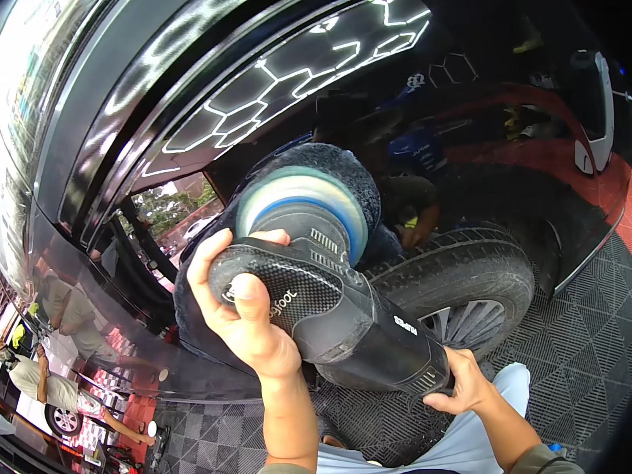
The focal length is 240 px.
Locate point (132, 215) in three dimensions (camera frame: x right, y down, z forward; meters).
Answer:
(-0.964, -0.123, 1.013)

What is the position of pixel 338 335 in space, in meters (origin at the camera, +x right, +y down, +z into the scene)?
(0.016, 0.068, 0.157)

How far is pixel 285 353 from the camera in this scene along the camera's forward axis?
6.16 inches

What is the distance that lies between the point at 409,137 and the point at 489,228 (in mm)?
268

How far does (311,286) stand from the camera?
0.510 ft

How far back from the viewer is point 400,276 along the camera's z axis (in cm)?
41.5

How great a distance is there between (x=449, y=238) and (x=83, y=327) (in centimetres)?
214.0

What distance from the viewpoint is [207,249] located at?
0.141 metres

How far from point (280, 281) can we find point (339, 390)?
102.1cm

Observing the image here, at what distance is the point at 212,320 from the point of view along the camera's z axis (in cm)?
15.6

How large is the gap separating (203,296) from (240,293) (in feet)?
0.138

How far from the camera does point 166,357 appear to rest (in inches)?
64.99

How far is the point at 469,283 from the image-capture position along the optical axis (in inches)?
14.94

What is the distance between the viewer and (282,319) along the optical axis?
0.539 feet

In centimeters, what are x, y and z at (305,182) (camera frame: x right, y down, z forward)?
(-0.9, -5.1, 22.6)

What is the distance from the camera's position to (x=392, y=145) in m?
0.492

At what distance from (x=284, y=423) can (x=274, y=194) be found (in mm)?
243
